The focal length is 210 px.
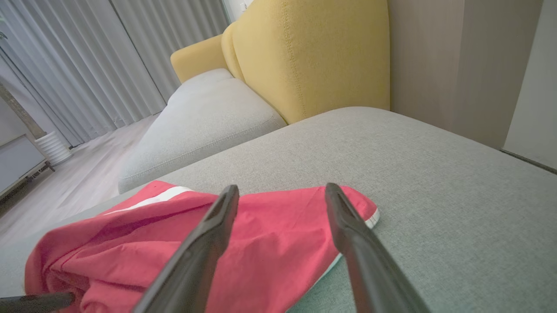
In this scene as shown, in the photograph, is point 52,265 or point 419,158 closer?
point 52,265

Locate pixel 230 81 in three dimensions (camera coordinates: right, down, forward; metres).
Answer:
(-0.303, -0.584, 1.354)

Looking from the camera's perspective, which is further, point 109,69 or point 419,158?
point 109,69

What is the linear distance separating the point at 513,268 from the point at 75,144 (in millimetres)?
4657

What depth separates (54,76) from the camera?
9.237 ft

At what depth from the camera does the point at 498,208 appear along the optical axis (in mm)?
189

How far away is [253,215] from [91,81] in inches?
160.98

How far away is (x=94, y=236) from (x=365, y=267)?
0.221 metres

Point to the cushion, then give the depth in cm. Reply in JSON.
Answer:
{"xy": [435, 173], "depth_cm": 24.1}

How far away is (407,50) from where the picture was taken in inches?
21.36

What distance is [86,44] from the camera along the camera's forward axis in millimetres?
2760

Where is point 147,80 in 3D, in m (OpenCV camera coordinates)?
(-1.985, -1.420, 3.190)

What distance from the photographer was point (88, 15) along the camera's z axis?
2640mm

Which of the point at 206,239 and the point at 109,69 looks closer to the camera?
the point at 206,239

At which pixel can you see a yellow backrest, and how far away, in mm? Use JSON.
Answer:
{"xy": [313, 57], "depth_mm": 529}

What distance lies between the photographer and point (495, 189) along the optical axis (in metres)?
0.206

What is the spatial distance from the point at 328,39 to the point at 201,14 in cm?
341.3

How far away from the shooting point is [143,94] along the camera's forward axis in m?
3.264

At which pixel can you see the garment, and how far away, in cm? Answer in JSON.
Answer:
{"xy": [278, 243], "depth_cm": 19.0}

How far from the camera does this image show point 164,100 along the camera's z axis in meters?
3.387
